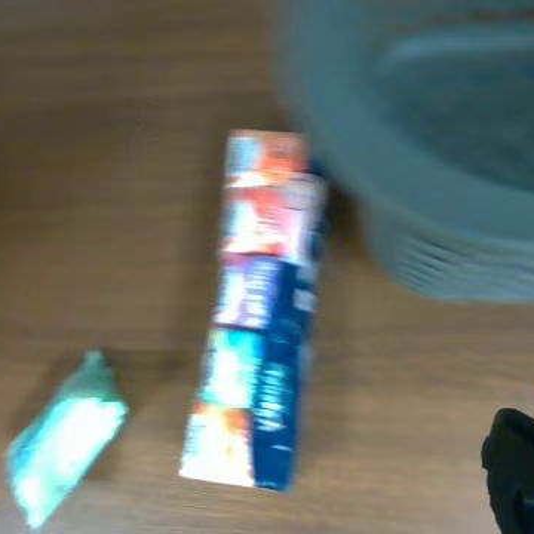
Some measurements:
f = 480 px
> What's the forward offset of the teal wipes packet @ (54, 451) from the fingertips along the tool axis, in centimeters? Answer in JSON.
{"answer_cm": 19.3}
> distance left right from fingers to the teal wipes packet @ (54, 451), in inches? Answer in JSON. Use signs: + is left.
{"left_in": 6.0}
